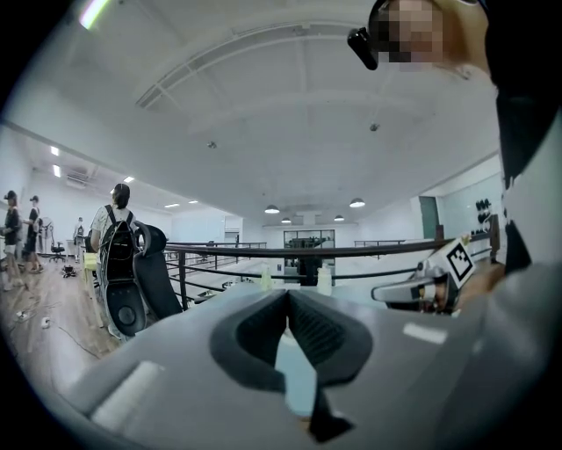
depth of point 326,197
A rough figure will do.

6.0 metres

How far off is point 316,159 from whoever took this picture? A rough figure will do.

3.6 metres

depth check: point 244,125 vs point 347,204, which is farther

point 347,204

